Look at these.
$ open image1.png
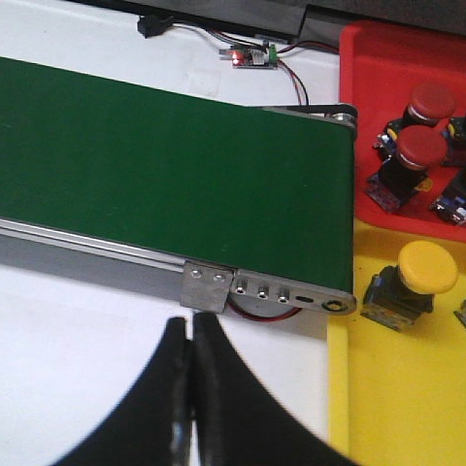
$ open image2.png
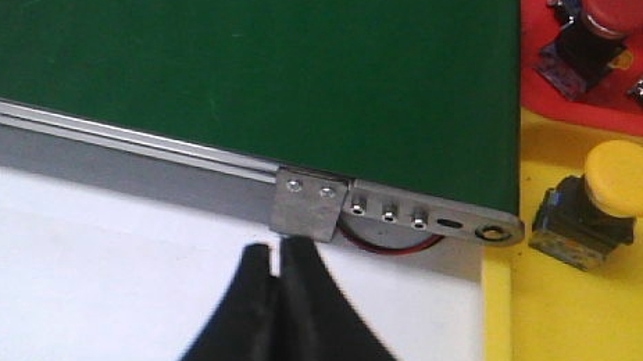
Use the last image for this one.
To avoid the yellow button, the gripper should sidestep left.
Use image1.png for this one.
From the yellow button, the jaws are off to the left as seen in the photo.
